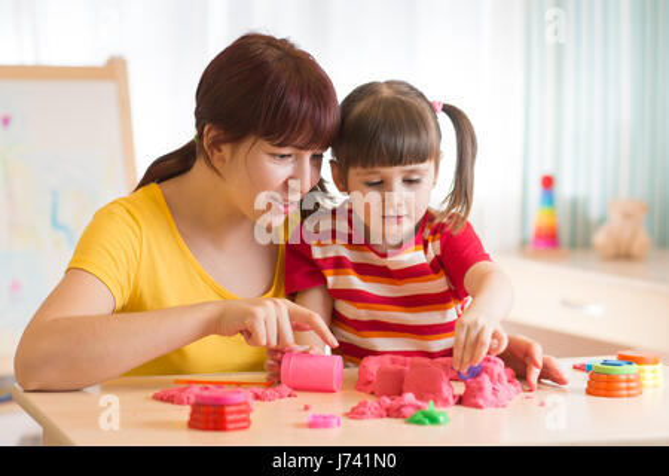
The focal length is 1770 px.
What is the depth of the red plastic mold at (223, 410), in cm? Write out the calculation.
Opposite edges: (189, 412), (251, 411)
True span across the view ≈ 7.2 cm
Span in pixels = √((251 − 189)² + (412 − 411)²) = 62 px
Depth = focal length × true span / span in pixels = 1770 × 7.2 / 62 = 205.5 cm
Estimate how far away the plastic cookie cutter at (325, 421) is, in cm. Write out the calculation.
Opposite edges: (306, 421), (341, 421)
True span across the view ≈ 4.1 cm
Span in pixels = 341 − 306 = 35 px
Depth = focal length × true span / span in pixels = 1770 × 4.1 / 35 = 207.3 cm
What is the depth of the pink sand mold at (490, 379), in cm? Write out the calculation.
Opposite edges: (463, 390), (521, 390)
True span across the view ≈ 7.2 cm
Span in pixels = 521 − 463 = 58 px
Depth = focal length × true span / span in pixels = 1770 × 7.2 / 58 = 219.7 cm
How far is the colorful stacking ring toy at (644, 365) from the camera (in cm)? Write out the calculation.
Opposite edges: (616, 358), (660, 358)
True span across the view ≈ 5.7 cm
Span in pixels = 660 − 616 = 44 px
Depth = focal length × true span / span in pixels = 1770 × 5.7 / 44 = 229.3 cm
